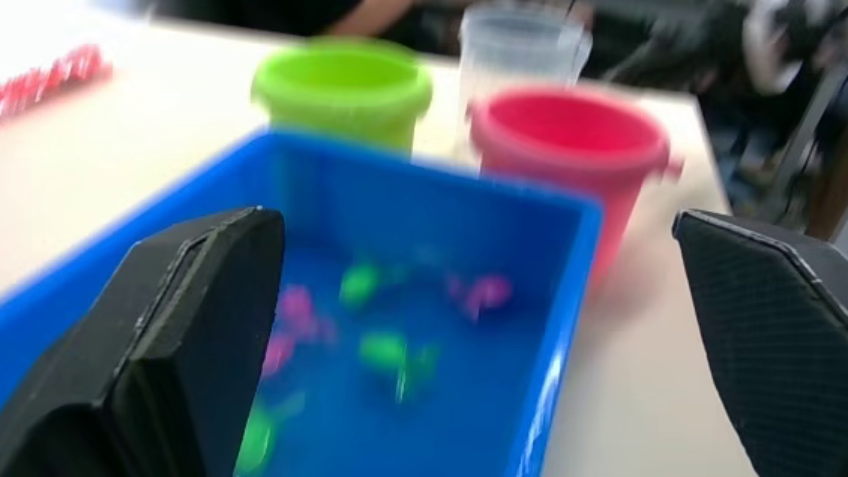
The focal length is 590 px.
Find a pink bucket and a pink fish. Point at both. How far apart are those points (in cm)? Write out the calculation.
Pink bucket: pixel (584, 143), depth ~ 40.1 cm
Pink fish: pixel (490, 293), depth ~ 32.8 cm
Gap in the image plane ~ 12.0 cm
Depth gap = 40.1 - 32.8 = 7.3 cm
Total distance = sqrt(gap in the image plane**2 + depth gap**2) = sqrt(12.0**2 + 7.3**2) = 14.0 cm
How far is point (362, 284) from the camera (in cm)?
33.5
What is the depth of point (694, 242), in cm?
9.6
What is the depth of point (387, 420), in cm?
25.6
